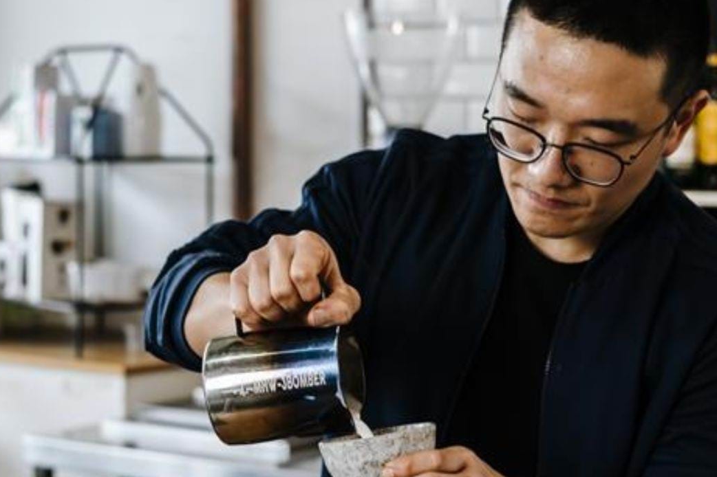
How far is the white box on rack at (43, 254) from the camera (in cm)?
383.2
